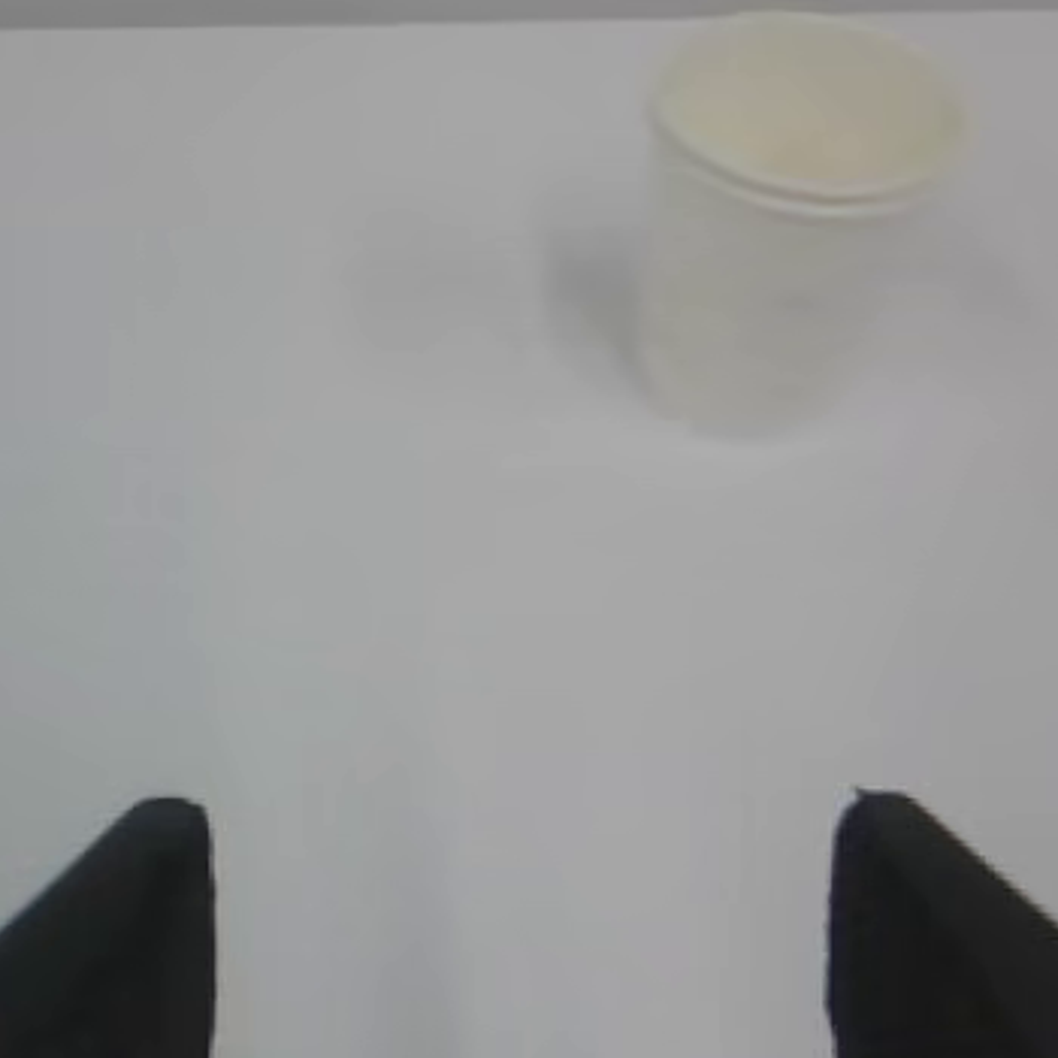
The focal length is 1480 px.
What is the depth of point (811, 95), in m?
0.365
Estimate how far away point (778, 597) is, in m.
0.350
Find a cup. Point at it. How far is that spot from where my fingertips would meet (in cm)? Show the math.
Where the fingertips would meet: at (523, 907), depth ≈ 12.0 cm
Cup: at (808, 128), depth ≈ 36.8 cm
Forward = object depth − fingertip depth = 36.8 − 12.0 = 24.8 cm
Right of the fingertips ≈ 7.5 cm
Down from the fingertips ≈ -12.7 cm
Distance = √(forward² + right² + down²) = √(24.8² + 7.5² + (-12.7)²) = 28.9 cm
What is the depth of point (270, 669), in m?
0.327
